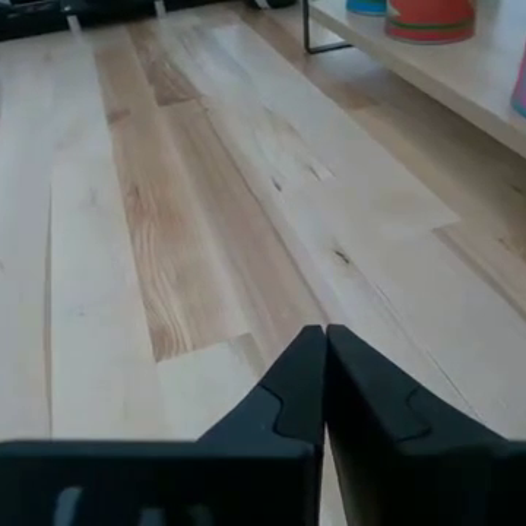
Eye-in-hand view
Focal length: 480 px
left shift needed to align gripper with the small orange-and-pink can located at (439, 28)? Write 1 for yes and 0 for no.
=> 0
How much up-down offset separates the small orange-and-pink can located at (439, 28) from the TCP's approach line in the tool frame? Give it in centimetres. A rough figure will do.
=> Up by 9 centimetres.
